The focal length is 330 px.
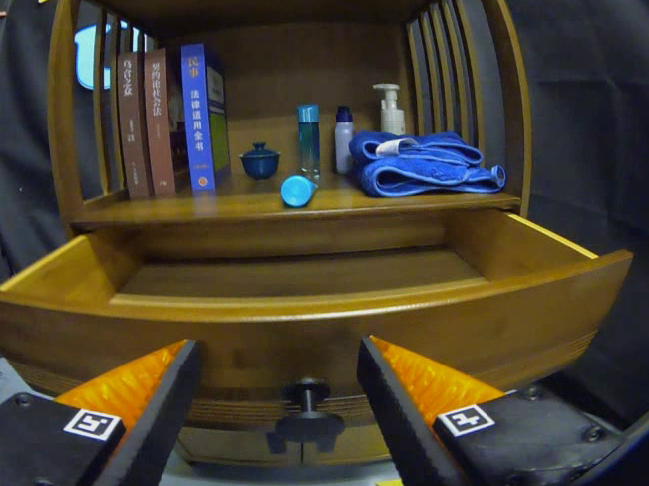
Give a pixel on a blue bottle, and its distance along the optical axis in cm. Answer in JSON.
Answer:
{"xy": [297, 189], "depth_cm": 32.4}

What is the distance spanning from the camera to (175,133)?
436 millimetres

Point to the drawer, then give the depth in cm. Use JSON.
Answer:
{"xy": [291, 324], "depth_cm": 14.9}

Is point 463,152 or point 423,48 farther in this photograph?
point 423,48

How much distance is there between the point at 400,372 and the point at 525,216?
11.80 inches

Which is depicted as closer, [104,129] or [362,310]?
[362,310]

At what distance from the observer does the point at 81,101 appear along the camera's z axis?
2.370ft

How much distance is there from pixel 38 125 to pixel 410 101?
1173 millimetres

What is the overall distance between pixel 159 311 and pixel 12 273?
140.6cm

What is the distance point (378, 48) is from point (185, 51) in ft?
1.273

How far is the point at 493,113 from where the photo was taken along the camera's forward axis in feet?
2.425

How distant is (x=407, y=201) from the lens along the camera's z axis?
32.9cm

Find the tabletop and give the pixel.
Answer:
(233, 206)

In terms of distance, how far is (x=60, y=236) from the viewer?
0.898 metres

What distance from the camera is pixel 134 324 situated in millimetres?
142

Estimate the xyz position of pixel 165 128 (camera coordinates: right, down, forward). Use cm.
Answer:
(-23.0, -19.2, 41.2)

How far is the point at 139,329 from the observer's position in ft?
0.472

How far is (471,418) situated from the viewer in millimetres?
72

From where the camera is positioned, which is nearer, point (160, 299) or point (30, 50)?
point (160, 299)

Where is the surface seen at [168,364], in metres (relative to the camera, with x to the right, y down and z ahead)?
(-0.062, 0.060, 0.116)
